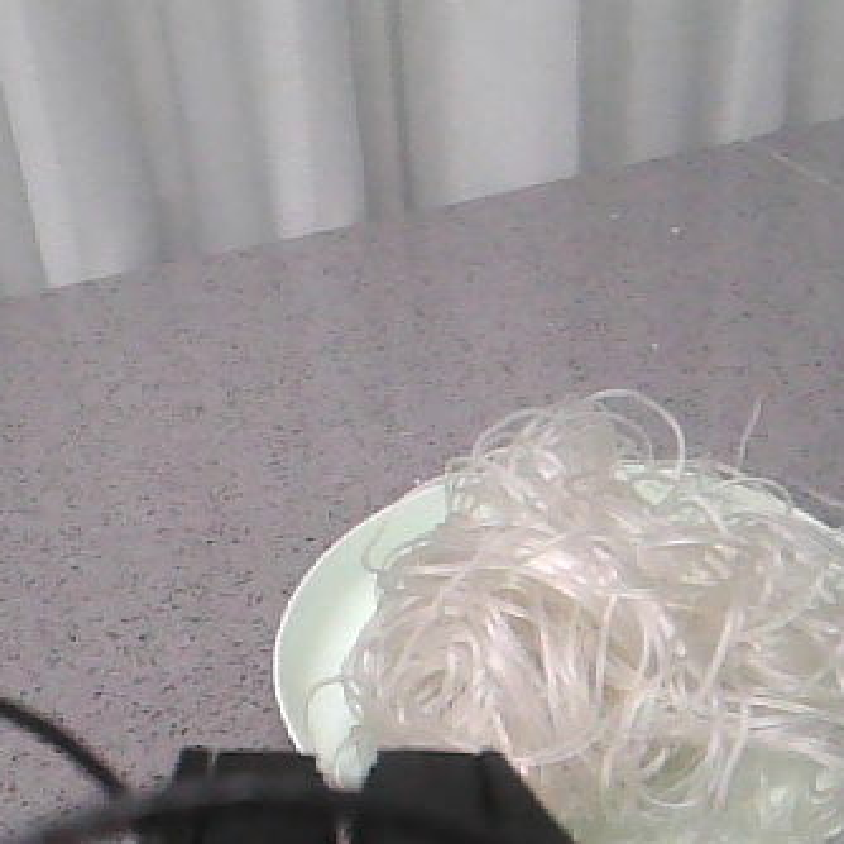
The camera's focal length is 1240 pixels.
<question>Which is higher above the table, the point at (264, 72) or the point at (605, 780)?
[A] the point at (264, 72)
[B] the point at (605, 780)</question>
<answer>A</answer>
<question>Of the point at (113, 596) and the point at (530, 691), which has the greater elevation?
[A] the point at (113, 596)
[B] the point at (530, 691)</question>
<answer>B</answer>
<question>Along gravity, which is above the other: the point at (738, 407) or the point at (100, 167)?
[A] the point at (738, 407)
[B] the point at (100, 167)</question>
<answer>B</answer>
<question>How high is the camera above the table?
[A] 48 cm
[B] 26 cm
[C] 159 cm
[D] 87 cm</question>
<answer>B</answer>
